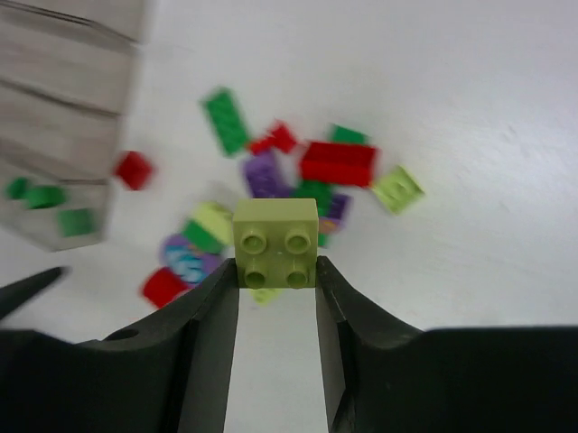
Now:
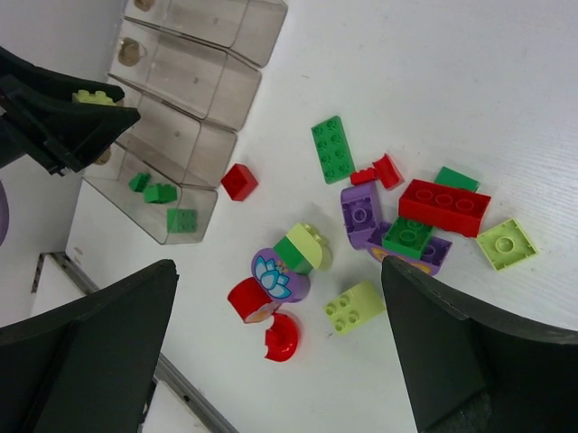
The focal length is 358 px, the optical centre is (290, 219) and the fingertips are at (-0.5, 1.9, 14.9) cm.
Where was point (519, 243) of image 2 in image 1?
[409, 186]
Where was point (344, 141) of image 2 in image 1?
[238, 112]
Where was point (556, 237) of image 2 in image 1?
[438, 177]
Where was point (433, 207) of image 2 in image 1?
[331, 165]
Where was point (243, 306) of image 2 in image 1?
[157, 298]
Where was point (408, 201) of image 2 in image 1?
[309, 163]
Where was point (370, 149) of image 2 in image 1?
[264, 117]
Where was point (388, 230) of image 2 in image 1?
[293, 194]
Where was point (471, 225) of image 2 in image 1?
[366, 177]
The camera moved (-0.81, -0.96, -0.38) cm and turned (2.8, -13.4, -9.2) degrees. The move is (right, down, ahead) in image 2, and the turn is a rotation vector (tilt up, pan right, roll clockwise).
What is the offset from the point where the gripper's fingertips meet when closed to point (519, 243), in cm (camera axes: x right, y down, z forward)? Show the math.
Same point in image 1: (409, 186)
Lens distortion: small
Corrected for the turn = (409, 186) rotated by (-2.8, 13.4, 9.2) degrees = (514, 230)
Disparity in y = 230 - 243 = -13 px
Pixels from centre = 230 - 219 = 11 px
Depth = (focal length × move down - pixels from centre × move ahead) / disparity = (358 × (-0.96) - 11 × (-0.38)) / (-13) = (-343.68 - (-4.18)) / (-13) = -339.5 / (-13) = 26.1 cm
Right of the camera ≈ 16.9 cm
Down from the camera ≈ 1.8 cm
From the fingertips = (right, down, depth) - fingertips = (16.9, 1.8, 26.1) - (-0.5, 1.9, 14.9) = (17.4, -0.1, 11.2) cm
Between the fingers? no
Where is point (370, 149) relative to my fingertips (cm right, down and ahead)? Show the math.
Same point in image 1: (264, 117)
Lens distortion: small
Corrected for the turn = (264, 117) rotated by (-2.8, 13.4, 9.2) degrees = (363, 138)
Disparity in y = 138 - 149 = -11 px
Pixels from centre = 138 - 219 = -81 px
Depth = (focal length × move down - pixels from centre × move ahead) / disparity = (358 × (-0.96) - (-81) × (-0.38)) / (-11) = (-343.68 - 30.78) / (-11) = -374.46 / (-11) = 34.0 cm
Right of the camera = (x - centre x) × depth / focal length = (370 - 290) × 34.0 / 358 = 7.6 cm
Down from the camera = (y - centre y) × depth / focal length = (149 - 219) × 34.0 / 358 = -6.6 cm
From the fingertips = (right, down, depth) - fingertips = (7.6, -6.6, 34.0) - (-0.5, 1.9, 14.9) = (8.1, -8.5, 19.1) cm
Between the fingers? no
